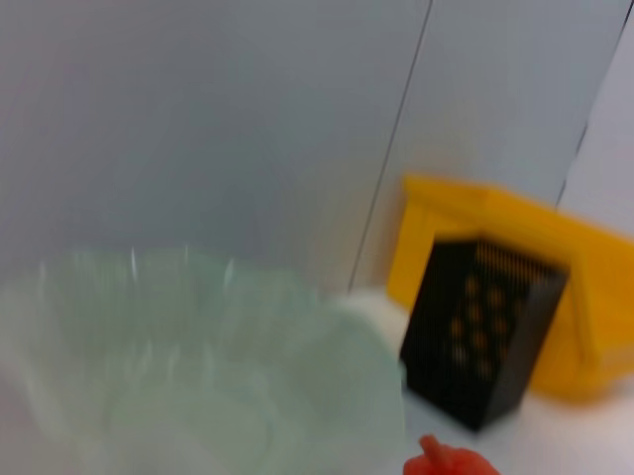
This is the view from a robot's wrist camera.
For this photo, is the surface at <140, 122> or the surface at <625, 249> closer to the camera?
surface at <140, 122>

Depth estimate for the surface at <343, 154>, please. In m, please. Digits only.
0.506

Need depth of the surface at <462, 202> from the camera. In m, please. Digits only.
0.520

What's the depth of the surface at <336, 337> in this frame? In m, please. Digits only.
0.380

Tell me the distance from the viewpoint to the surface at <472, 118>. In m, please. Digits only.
0.616

